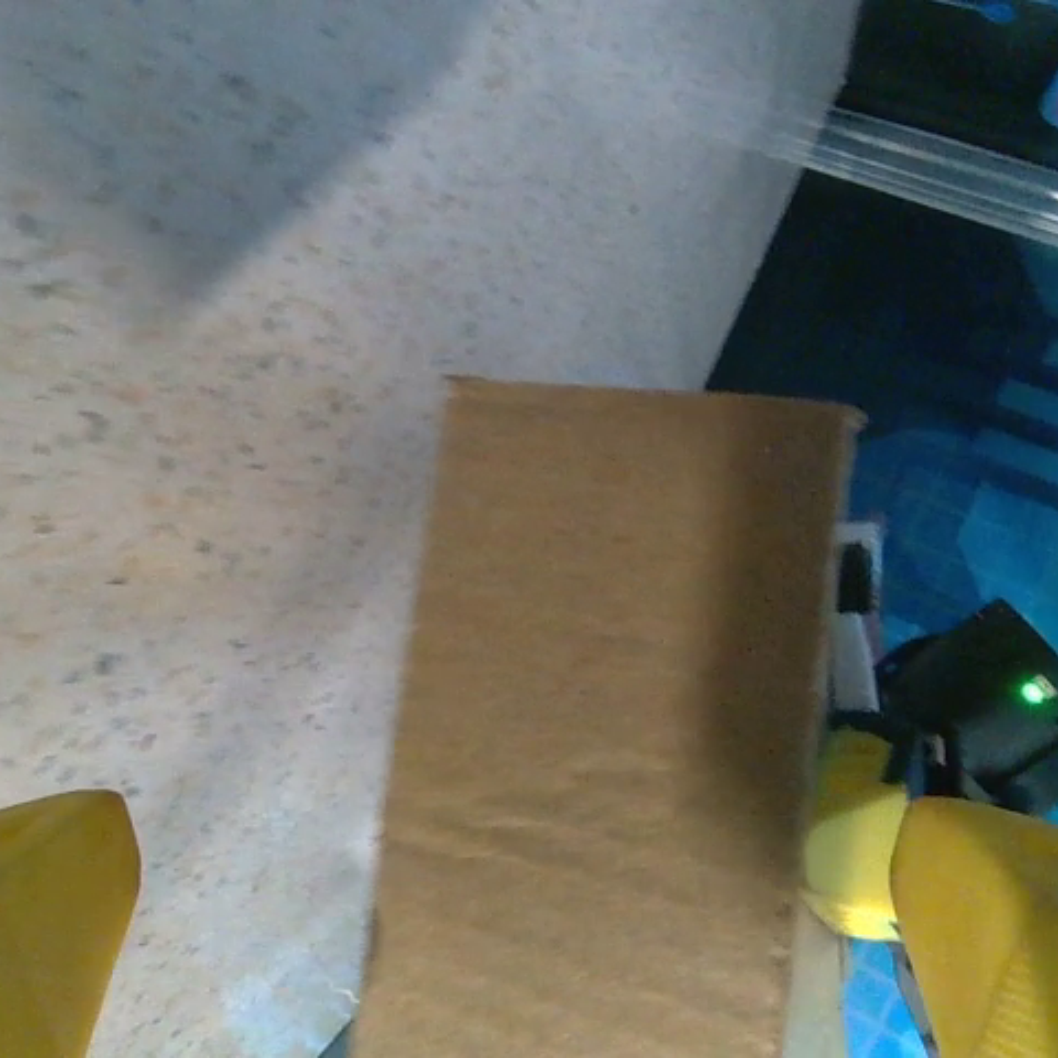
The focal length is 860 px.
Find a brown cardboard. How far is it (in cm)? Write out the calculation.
Pixel: (616, 688)
Endpoints: (401, 708), (811, 757)
Size in the image = √((811 − 401)² + (757 − 708)²) = 413 px
True size ≈ 4.1 cm
Distance = focal length × true size ÷ size in the image = 860 × 4.1 ÷ 413 = 8.5 cm
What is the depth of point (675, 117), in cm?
30.7
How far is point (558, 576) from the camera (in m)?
0.085
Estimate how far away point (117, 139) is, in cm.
10.3
